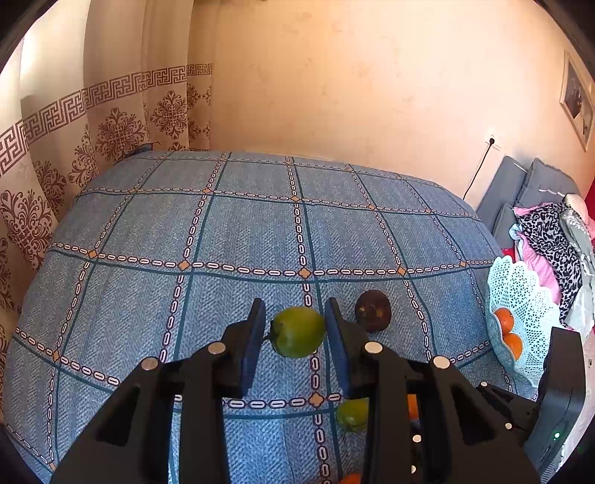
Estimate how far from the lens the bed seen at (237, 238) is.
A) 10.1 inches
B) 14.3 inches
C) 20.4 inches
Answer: A
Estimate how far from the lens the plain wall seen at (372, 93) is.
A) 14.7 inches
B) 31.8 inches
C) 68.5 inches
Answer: B
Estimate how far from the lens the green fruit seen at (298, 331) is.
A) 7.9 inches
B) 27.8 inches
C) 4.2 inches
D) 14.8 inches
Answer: C
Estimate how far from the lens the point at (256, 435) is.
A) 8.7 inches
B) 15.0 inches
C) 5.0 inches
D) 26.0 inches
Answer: C
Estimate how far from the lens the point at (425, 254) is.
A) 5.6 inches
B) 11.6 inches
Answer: B
